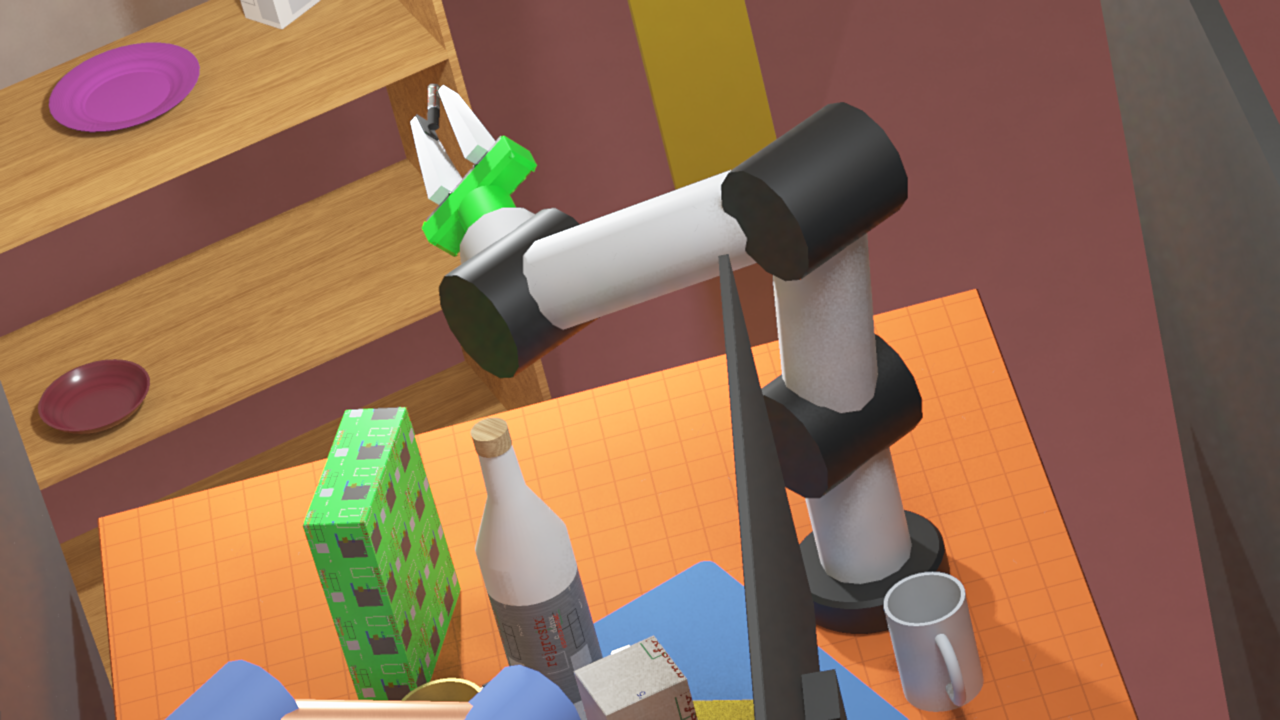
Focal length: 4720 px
From where the picture was taken, the mug at pixel (934, 641) is about 3.8 m away.
Along the camera's viewing axis, the box at pixel (382, 554) is 3.9 m out.
In this image, the depth of the battery at pixel (433, 107) is roughly 4.1 m.
The depth of the bottle at pixel (530, 570) is 3.8 m.
Looking through the camera, the point at (837, 621) is about 3.9 m away.
The point at (820, 351) lies at roughly 3.7 m from the camera.
Seen from the camera, the point at (597, 535) lies at a depth of 4.1 m.
